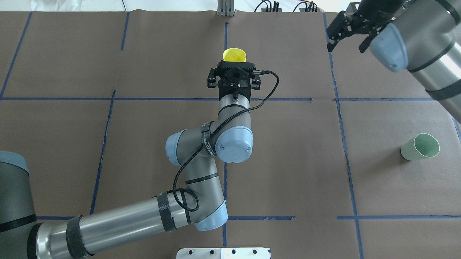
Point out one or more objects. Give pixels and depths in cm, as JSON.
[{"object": "orange black power strip", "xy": [264, 6], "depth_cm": 114.1}, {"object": "aluminium frame post", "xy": [225, 8], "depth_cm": 99.1}]
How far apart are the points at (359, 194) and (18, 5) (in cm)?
163.5
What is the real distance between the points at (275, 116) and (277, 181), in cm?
22.6
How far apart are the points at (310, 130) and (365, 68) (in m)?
0.339
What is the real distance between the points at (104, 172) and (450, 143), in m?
1.144
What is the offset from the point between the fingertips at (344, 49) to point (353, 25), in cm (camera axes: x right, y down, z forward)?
-2.1, -2.7, -8.8
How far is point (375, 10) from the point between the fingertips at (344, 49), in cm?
14.3
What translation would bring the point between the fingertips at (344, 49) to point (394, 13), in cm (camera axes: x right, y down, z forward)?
4.0, -3.2, -13.4
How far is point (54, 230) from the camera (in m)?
0.469
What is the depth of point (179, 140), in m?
0.549
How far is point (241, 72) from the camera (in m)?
0.553
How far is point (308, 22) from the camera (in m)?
1.025
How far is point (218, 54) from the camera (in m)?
0.968
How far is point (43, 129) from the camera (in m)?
0.853
